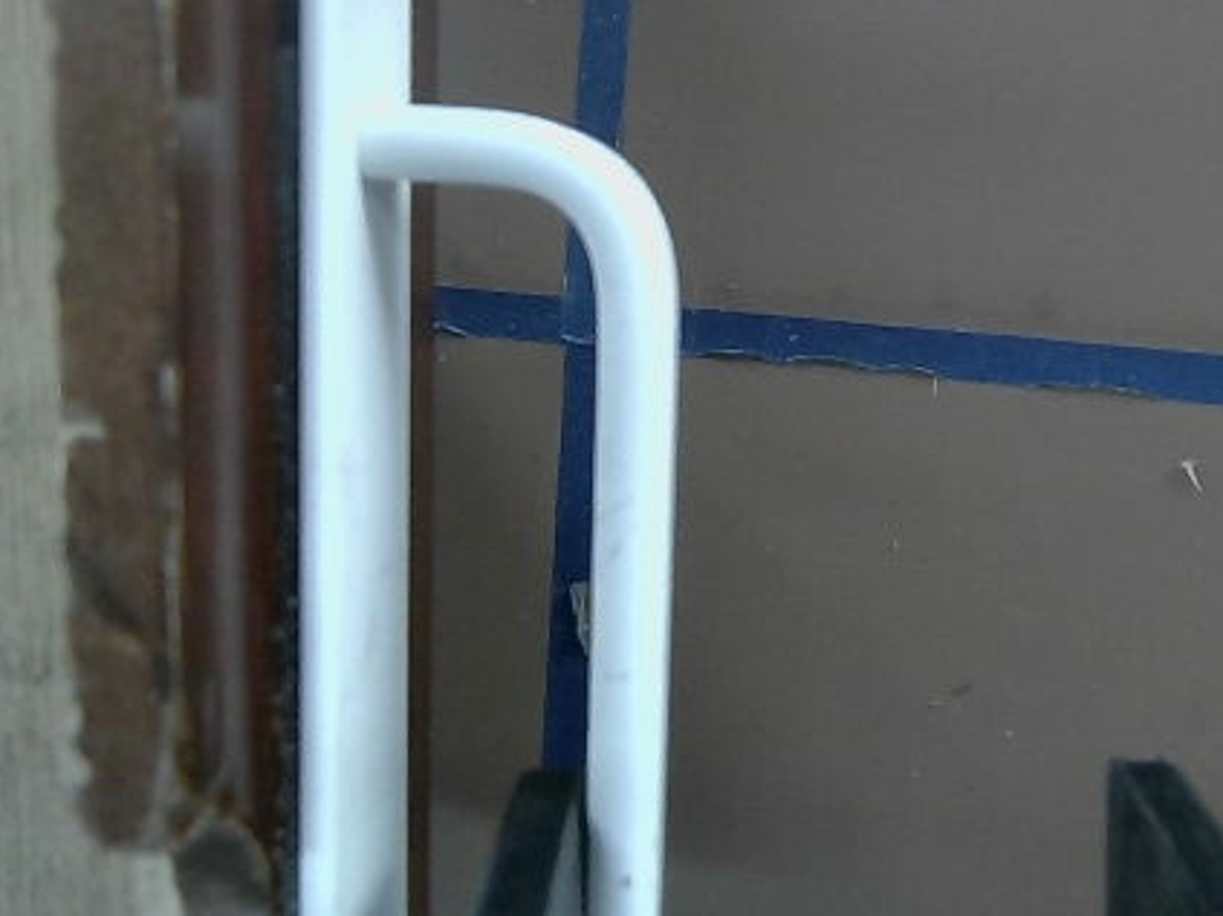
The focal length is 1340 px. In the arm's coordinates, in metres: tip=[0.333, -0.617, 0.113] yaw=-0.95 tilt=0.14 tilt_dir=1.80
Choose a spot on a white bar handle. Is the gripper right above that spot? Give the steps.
White bar handle: pixel (368, 143)
Spot straight below the gripper: (884, 598)
Offset right in the image ≈ -0.042 m
Offset up in the image ≈ 0.079 m
Image right, in the arm's axes = (cos(yaw), sin(yaw)) = (cos(-0.95), sin(-0.95)) = (0.582, -0.813)
Image up, in the arm's axes = (-sin(yaw), cos(yaw)) = (0.813, 0.582)
Move = offset right * image right + offset up * image up = -0.042 * (0.582, -0.813) + 0.079 * (0.813, 0.582) = (0.040, 0.080) m
Goal = tip + move = (0.333, -0.617) + (0.040, 0.080) = (0.373, -0.537) m
Length of the move = sqrt(0.040^2 + 0.080^2) = 0.089 m
Lined up (within 0.02 m)? 0.089 >= 0.02, so no
